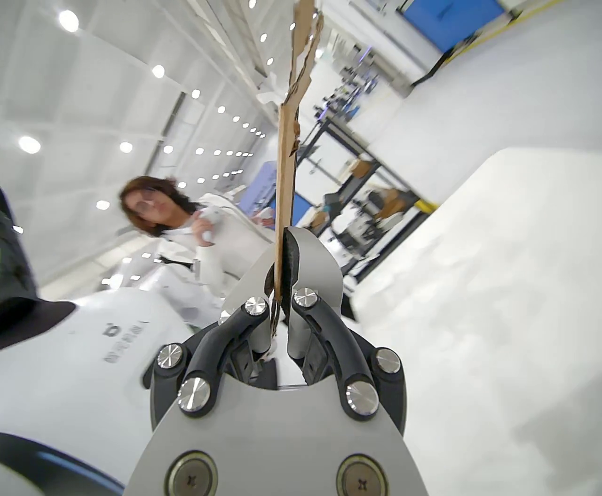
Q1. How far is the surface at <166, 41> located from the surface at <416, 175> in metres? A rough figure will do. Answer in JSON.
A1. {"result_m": 4.3}

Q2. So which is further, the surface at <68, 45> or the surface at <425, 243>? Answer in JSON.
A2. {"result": "surface at <68, 45>"}

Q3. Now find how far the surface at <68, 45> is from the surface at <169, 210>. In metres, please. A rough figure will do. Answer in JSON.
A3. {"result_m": 3.6}

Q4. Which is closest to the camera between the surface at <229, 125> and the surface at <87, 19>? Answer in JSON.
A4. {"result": "surface at <87, 19>"}

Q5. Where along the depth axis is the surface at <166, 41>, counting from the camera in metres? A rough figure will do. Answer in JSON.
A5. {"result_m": 3.5}

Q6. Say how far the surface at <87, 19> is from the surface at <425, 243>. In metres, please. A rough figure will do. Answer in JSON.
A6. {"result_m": 4.4}

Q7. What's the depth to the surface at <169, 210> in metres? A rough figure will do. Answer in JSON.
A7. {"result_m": 0.9}

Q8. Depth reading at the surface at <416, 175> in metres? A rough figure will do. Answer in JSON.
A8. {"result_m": 2.3}

